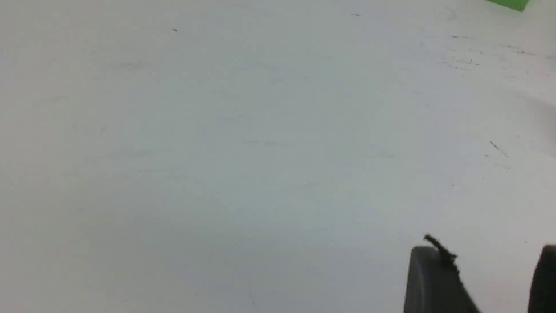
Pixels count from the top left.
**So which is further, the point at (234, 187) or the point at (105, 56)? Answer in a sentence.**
The point at (105, 56), it's more distant.

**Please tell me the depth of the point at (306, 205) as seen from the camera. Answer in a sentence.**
Its depth is about 26.2 centimeters.

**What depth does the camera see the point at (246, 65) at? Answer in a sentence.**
Its depth is about 34.1 centimeters.

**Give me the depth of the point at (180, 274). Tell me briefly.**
Maybe 22.4 centimeters.

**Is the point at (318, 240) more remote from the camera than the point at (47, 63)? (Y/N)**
N.

